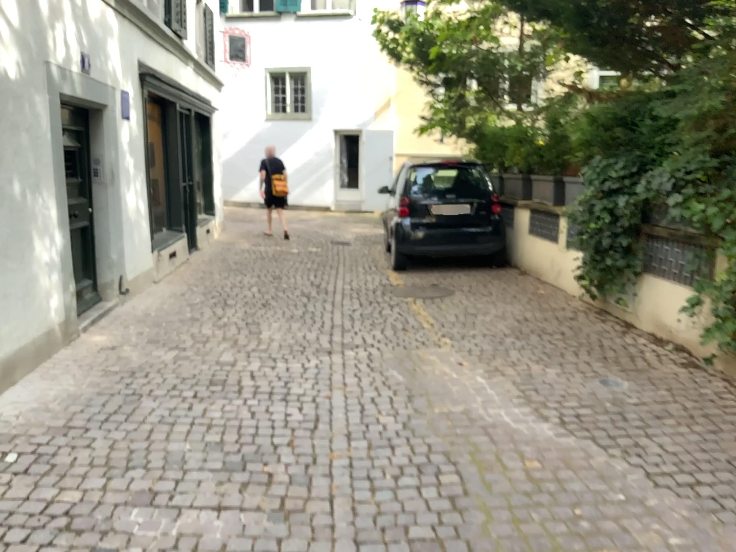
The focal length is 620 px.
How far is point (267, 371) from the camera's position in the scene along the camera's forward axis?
4.35m

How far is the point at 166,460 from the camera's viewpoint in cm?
297

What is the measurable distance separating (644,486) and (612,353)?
6.75ft

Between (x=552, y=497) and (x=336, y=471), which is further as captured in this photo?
(x=336, y=471)

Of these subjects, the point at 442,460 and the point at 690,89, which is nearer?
the point at 442,460

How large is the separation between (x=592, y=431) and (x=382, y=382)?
4.54 feet

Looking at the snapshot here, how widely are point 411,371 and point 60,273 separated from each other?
8.88ft

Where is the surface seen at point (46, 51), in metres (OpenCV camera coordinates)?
(-2.27, -1.61, 4.44)

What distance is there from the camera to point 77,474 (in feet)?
9.17

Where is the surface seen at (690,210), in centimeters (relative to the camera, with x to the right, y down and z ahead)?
(223, -45, 421)

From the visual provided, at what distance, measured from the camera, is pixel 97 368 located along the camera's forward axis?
13.9 feet

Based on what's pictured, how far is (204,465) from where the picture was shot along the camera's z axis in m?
2.94

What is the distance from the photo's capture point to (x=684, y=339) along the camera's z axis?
4.92m

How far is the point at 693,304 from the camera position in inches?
179

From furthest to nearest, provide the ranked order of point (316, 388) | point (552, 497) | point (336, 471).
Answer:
point (316, 388)
point (336, 471)
point (552, 497)

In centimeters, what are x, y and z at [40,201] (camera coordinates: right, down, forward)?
(-222, -52, 428)

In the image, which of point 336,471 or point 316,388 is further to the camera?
point 316,388

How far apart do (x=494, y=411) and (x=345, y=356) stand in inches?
56.2

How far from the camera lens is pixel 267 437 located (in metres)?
3.28

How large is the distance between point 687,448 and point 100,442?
296cm

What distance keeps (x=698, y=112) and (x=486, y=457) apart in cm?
278

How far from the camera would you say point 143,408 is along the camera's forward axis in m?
3.58

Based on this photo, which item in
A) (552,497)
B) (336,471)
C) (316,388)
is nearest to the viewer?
(552,497)
